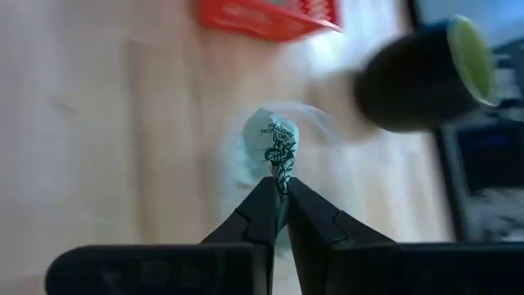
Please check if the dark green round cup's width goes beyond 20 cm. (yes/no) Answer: No.
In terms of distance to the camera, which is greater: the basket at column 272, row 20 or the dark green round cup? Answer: dark green round cup
